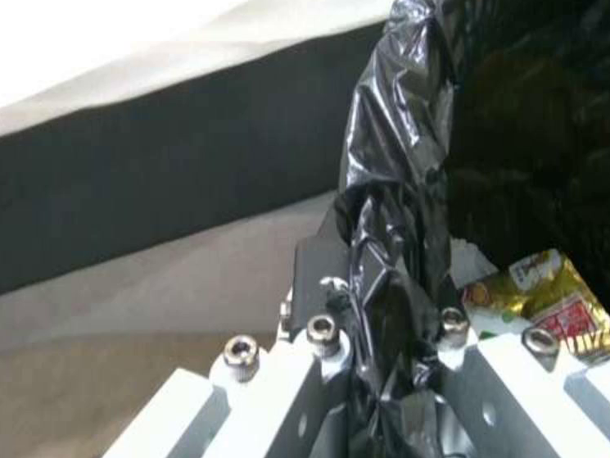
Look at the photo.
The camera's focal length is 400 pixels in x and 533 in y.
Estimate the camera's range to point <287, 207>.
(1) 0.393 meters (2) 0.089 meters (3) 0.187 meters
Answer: (1)
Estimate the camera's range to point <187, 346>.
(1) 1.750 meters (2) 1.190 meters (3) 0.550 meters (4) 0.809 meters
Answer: (3)
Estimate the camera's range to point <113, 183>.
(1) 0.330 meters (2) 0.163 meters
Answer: (1)
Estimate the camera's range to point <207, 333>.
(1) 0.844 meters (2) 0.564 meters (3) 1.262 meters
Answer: (2)
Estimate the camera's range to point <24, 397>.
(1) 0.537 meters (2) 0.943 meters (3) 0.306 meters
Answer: (1)
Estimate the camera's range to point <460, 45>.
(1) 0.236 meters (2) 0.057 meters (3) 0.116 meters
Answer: (3)
